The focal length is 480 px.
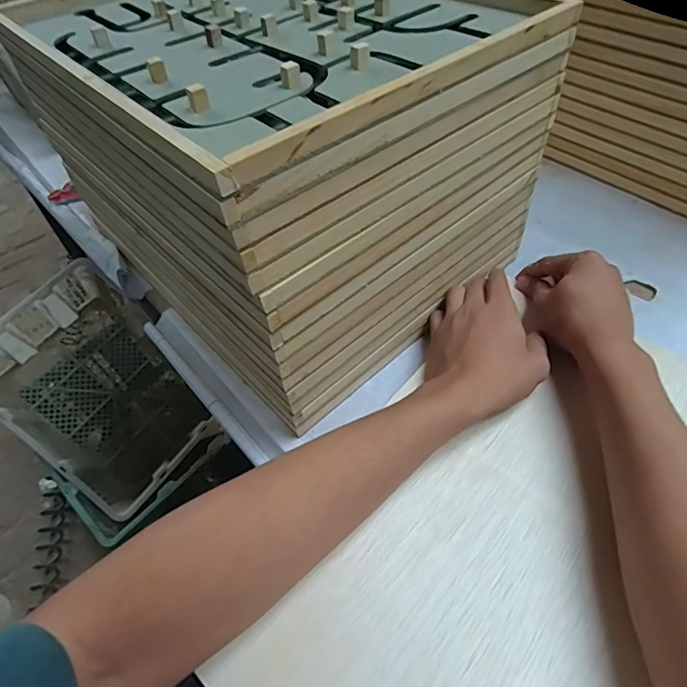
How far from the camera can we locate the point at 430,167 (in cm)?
31.3

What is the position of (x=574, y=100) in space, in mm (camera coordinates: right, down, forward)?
(270, -284, 545)

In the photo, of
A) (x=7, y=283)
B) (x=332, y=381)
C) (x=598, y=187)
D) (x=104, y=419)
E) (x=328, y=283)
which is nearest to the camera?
(x=328, y=283)

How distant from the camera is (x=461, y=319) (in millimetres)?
381

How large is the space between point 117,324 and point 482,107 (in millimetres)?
1153

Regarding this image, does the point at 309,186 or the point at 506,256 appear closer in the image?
the point at 309,186

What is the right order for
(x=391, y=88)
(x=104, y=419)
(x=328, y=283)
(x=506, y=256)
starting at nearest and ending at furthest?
(x=391, y=88)
(x=328, y=283)
(x=506, y=256)
(x=104, y=419)

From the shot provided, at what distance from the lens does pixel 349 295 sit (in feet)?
1.081

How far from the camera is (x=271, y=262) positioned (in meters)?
0.264

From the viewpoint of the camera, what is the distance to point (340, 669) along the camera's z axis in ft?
0.911

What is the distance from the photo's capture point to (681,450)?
0.277 m

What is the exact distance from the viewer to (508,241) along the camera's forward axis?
46.6cm

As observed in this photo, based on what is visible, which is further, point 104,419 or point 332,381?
point 104,419

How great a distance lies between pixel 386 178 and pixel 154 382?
1112 millimetres

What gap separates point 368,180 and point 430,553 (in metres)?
0.237

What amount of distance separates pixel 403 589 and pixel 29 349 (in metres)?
1.160

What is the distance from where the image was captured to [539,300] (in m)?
0.404

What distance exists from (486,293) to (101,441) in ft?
3.689

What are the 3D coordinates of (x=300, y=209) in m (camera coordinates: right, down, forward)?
(-0.023, -0.073, 0.256)

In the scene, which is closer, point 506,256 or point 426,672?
point 426,672

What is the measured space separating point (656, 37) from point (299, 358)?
19.15 inches

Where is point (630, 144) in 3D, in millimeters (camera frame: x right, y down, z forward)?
(332, -230, 541)

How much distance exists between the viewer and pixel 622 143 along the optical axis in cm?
54.6
